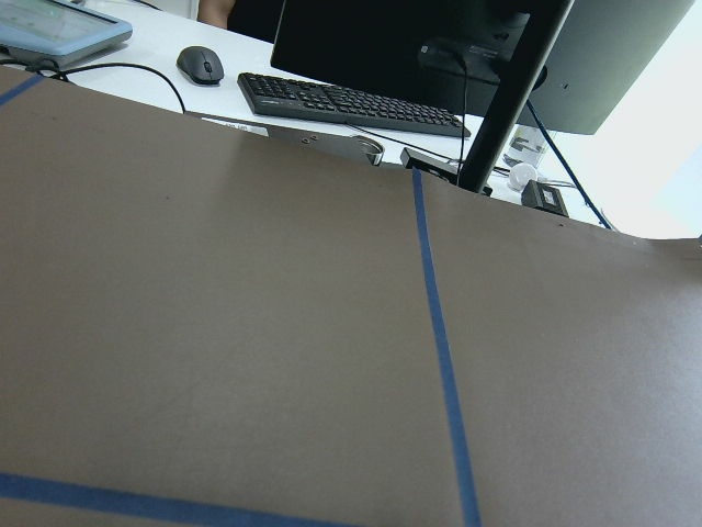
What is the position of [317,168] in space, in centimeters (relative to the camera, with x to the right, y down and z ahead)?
(-3.6, -9.6, 52.3)

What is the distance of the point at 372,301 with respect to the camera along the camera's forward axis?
383 mm

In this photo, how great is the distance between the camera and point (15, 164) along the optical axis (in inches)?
15.29

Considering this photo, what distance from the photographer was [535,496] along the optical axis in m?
0.290

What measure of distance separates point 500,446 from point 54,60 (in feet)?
2.585

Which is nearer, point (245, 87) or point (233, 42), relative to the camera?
point (245, 87)

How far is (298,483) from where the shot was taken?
256 millimetres

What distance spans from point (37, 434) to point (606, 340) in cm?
41.3

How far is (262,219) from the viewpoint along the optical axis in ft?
1.393

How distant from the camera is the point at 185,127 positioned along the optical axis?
0.511 meters

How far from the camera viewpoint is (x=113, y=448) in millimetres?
243

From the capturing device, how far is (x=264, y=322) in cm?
33.5

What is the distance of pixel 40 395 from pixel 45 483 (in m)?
0.048

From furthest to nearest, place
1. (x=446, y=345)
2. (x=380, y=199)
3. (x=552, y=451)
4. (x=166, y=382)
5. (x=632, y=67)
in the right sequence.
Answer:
(x=632, y=67)
(x=380, y=199)
(x=446, y=345)
(x=552, y=451)
(x=166, y=382)

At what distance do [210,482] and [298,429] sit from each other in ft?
0.180

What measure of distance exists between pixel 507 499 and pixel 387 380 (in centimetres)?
9.5

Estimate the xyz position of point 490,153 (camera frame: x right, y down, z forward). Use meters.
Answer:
(0.173, -0.136, 0.634)

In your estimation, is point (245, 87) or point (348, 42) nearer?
point (348, 42)

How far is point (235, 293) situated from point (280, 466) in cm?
12.8

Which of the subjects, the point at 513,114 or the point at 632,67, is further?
the point at 632,67

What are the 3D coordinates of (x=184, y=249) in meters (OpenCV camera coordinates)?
(-0.121, -0.009, 0.368)

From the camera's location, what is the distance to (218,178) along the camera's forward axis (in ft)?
1.494

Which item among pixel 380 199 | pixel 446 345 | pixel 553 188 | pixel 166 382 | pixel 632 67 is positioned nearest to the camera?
pixel 166 382
